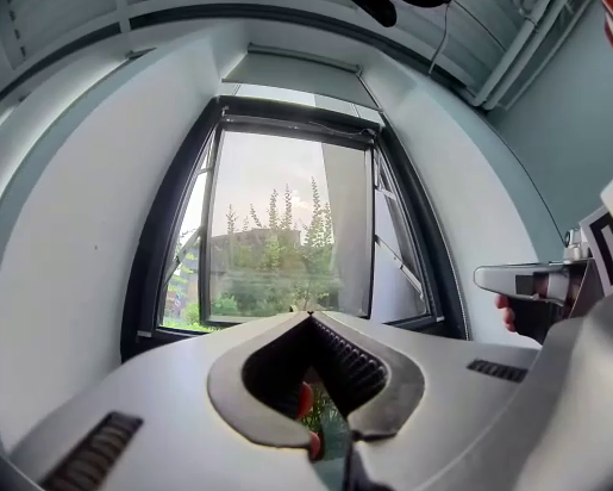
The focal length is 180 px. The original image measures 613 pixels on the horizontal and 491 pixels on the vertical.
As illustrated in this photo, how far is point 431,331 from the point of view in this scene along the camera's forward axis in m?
0.390

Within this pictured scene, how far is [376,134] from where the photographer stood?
2.175 feet

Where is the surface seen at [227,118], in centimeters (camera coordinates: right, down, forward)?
(-31.4, -48.5, 57.0)

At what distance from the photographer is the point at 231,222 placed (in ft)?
2.132

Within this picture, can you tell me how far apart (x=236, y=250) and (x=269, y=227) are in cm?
15.5

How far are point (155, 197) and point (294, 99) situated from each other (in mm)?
647

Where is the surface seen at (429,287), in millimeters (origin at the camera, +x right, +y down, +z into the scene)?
(334, 124, 436)

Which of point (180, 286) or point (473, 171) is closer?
point (473, 171)

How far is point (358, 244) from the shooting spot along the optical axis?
2.541ft

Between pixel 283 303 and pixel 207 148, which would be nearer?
pixel 207 148

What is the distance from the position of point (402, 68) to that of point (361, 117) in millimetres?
324

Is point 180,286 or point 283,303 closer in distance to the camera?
point 180,286

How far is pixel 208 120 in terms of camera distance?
1.553ft

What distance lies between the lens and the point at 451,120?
1.208 ft

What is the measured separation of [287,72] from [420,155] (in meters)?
0.764

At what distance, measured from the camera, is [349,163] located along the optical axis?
74.6cm

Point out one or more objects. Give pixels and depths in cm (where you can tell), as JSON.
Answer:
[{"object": "pale housing", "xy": [293, 64], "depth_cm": 72.6}, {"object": "tall dark-framed window", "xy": [168, 229]}]

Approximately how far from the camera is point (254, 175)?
658mm
